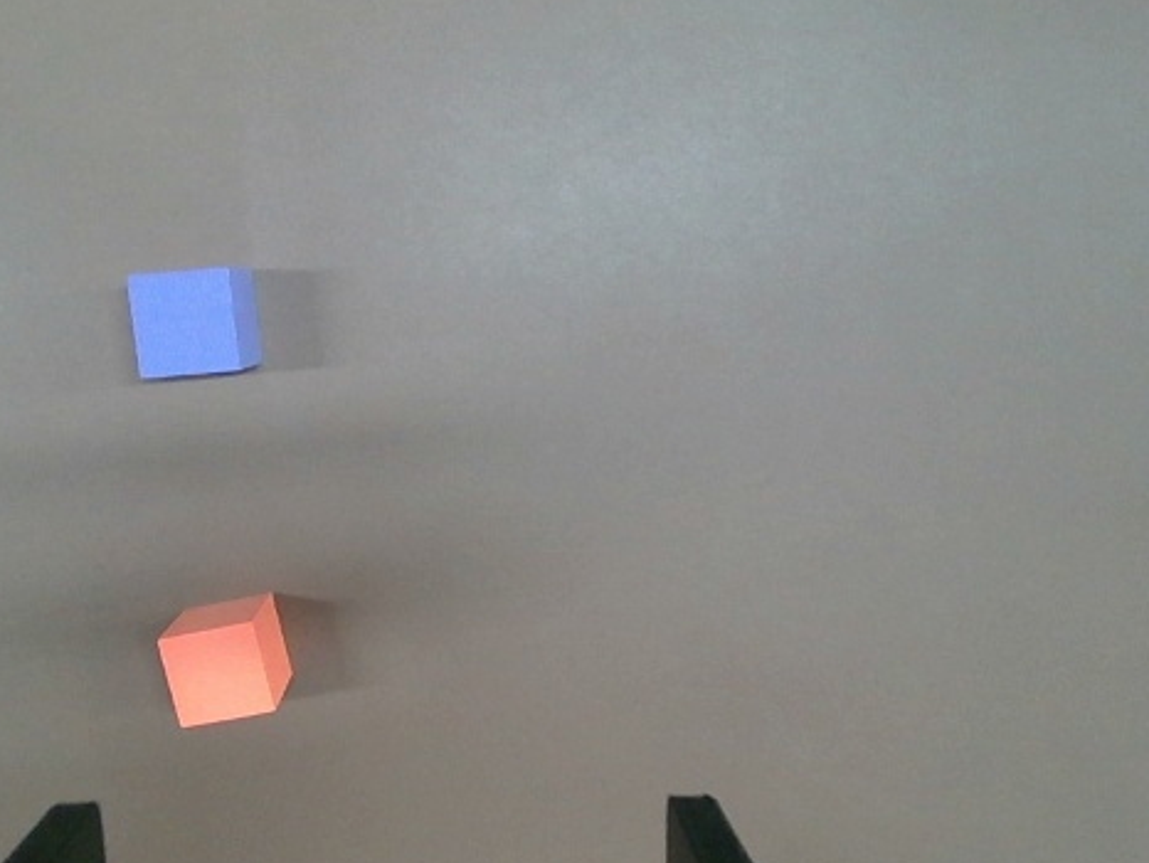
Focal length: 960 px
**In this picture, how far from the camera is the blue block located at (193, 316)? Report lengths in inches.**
21.3 inches.

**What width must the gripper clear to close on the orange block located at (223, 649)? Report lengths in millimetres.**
73 millimetres.

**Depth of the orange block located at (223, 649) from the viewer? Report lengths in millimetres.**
585 millimetres.

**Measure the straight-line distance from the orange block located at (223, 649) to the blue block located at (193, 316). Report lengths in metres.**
0.202 metres.

